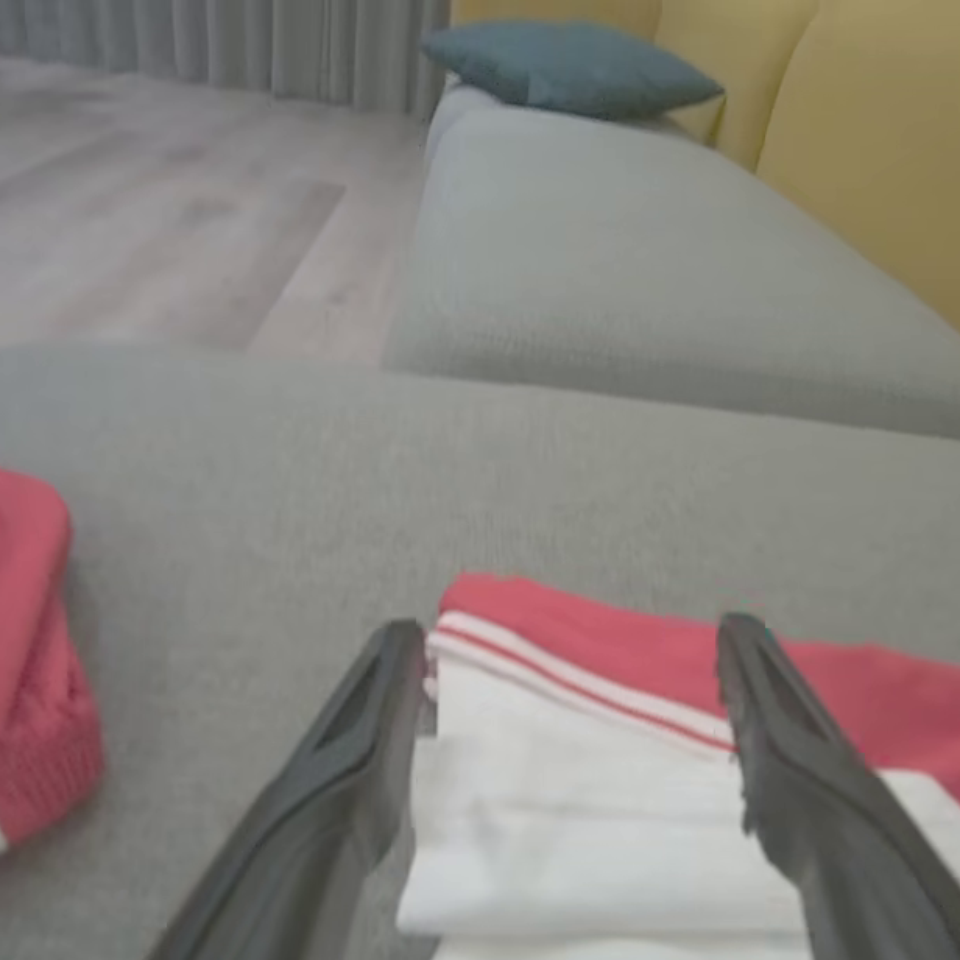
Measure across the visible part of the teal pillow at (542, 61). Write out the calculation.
True span: about 64.7 cm
Opposite edges: (423, 42), (721, 91)
Apparent span = sqrt((721 - 423)^2 + (91 - 42)^2) = 302 px
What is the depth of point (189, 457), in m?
0.302
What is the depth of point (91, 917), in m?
0.161
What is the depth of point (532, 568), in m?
0.273
